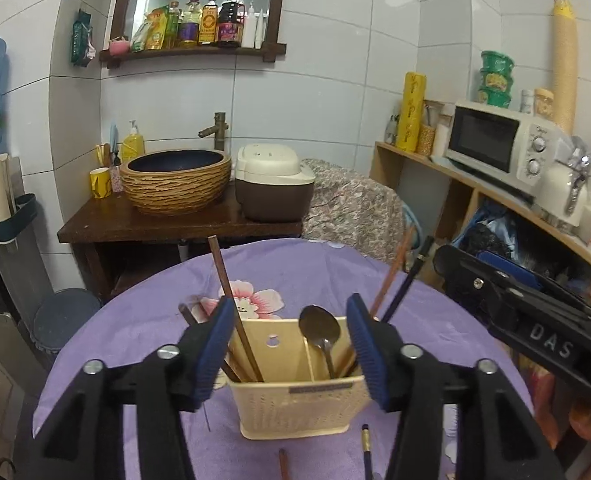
checking depth order, the point at [414, 176] or the point at [221, 426] nearer the camera?
=> The point at [221, 426]
checking depth order, the point at [269, 462] or the point at [340, 283] nearer the camera?
=> The point at [269, 462]
checking depth order, the point at [194, 255] or the point at [353, 132] nearer the camera?
=> The point at [194, 255]
camera to the point at [167, 98] distance pls
Report lengths in cm.
=> 90 cm
Using depth, how far is the point at [221, 426] from the point at [414, 176] in cm?
=> 132 cm
What distance is there between the point at [194, 255] and the point at [167, 98] in cm?
=> 66 cm
Distance between the point at [353, 132] and the point at [340, 283] please
Report lengths in cm.
=> 91 cm
